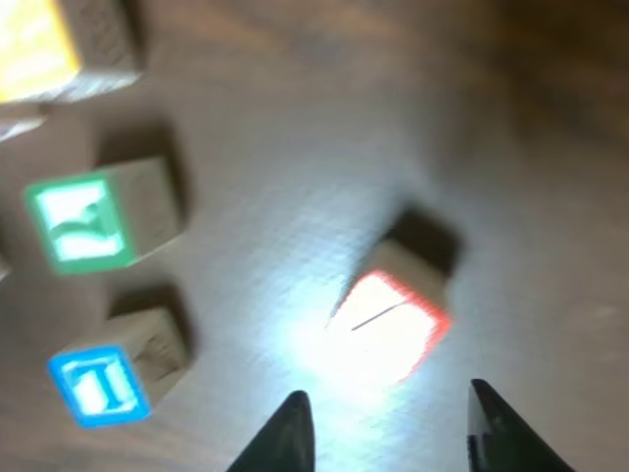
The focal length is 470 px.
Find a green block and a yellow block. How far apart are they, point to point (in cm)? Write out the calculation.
Green block: pixel (75, 206), depth ≈ 14.1 cm
Yellow block: pixel (15, 33), depth ≈ 12.6 cm
Offset across the image ≈ 4.6 cm
Depth offset = 14.1 - 12.6 = 1.5 cm
Distance = √(offset across the image² + depth offset²) = √(4.6² + 1.5²) = 4.8 cm
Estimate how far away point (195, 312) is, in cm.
18.3
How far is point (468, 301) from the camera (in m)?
0.165
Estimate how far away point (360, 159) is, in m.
0.154
